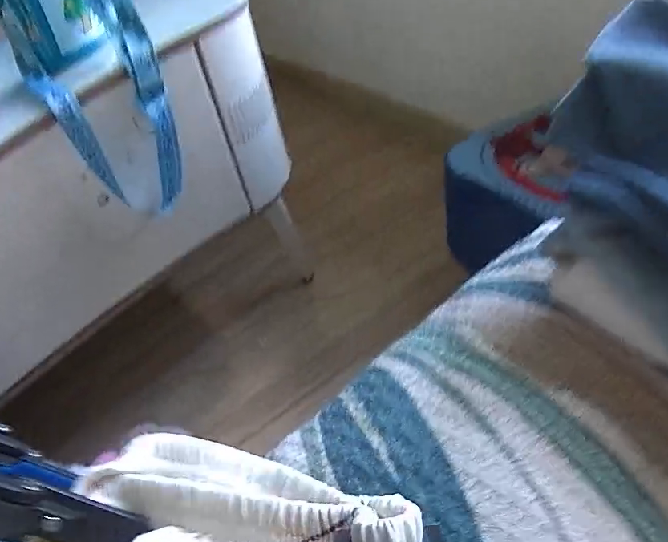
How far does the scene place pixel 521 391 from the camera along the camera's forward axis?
0.228 meters

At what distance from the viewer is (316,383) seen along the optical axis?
29.91 inches

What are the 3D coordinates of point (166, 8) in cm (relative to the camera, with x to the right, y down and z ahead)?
(-20.1, -32.0, 64.8)

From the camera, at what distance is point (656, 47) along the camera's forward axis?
0.807ft

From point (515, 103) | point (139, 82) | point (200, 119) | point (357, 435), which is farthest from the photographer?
point (515, 103)

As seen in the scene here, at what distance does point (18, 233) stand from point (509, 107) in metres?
0.707

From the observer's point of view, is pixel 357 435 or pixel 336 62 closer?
pixel 357 435

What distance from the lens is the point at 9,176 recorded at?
20.38 inches

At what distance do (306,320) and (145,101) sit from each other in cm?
40.3

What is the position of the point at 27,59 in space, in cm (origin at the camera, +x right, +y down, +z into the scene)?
(-33.8, -24.9, 57.4)

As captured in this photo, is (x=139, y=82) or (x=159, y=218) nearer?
(x=139, y=82)

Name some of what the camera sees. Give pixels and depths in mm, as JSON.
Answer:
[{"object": "striped bed cover", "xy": [552, 406], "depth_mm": 220}]

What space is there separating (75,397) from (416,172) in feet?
2.239

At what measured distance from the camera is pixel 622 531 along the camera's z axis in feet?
0.591

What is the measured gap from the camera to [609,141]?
24.2 centimetres

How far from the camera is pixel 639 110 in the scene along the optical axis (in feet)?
0.772

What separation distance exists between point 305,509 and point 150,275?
0.573m

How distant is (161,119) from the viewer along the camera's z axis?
0.581m
